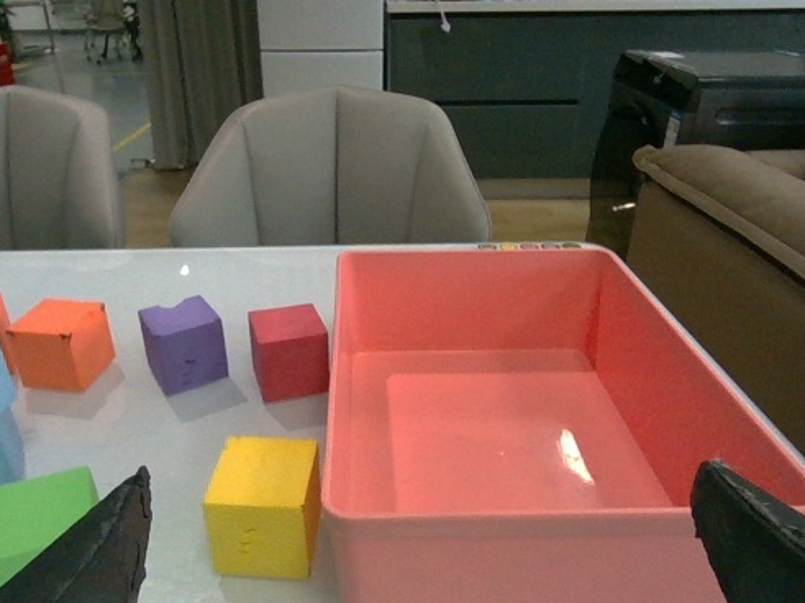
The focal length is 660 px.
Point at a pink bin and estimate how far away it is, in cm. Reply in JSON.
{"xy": [538, 559], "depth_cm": 32.8}
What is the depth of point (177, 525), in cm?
45.1
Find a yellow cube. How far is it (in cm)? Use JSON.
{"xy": [261, 503], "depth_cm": 37.7}
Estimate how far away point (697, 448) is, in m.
0.425
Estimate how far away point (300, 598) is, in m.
0.398
